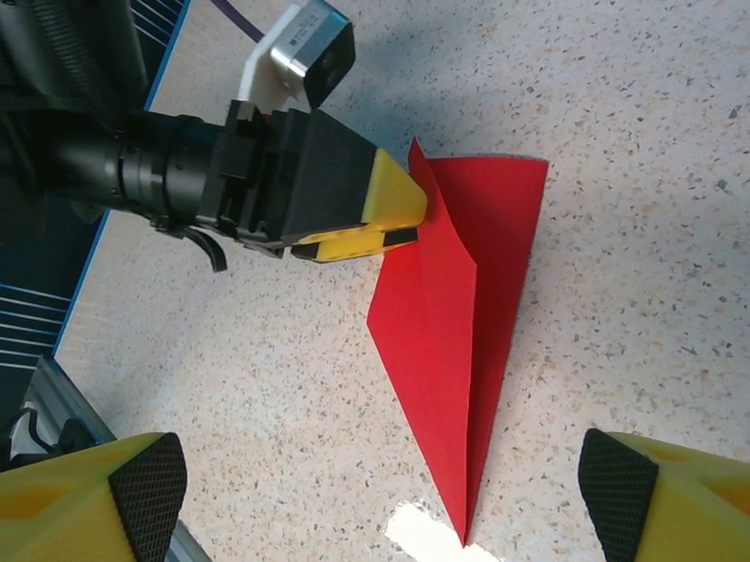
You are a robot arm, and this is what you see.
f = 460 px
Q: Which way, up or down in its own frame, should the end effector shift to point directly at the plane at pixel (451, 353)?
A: Down
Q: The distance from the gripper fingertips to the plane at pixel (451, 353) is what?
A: Approximately 0.135 metres
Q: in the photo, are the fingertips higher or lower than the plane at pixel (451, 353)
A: Lower
